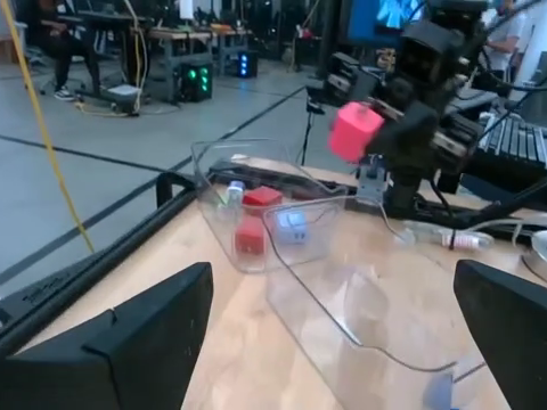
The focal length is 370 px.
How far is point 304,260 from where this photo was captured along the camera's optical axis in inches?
21.03

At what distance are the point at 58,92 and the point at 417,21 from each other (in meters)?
4.974

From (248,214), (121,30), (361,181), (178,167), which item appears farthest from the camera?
(121,30)

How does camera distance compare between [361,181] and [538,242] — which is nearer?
[538,242]

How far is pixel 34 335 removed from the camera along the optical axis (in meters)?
0.378

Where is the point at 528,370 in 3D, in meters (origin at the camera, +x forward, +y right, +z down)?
(0.074, 0.054, 0.035)

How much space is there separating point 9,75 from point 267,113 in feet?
11.439

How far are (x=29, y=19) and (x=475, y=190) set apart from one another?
5.170 metres

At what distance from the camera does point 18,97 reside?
4.439m

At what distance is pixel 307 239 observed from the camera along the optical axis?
1.751ft

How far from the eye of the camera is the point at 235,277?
489 millimetres

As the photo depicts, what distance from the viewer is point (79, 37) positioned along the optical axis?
169.09 inches

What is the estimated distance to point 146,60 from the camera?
440.1 cm

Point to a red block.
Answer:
[262,198]

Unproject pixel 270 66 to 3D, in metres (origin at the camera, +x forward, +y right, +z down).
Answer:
(5.980, -0.036, -2.231)

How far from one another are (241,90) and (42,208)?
3.791m

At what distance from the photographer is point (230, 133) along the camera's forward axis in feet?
12.689

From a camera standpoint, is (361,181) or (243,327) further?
(361,181)

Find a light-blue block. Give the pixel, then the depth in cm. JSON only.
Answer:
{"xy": [294, 228], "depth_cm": 51.1}
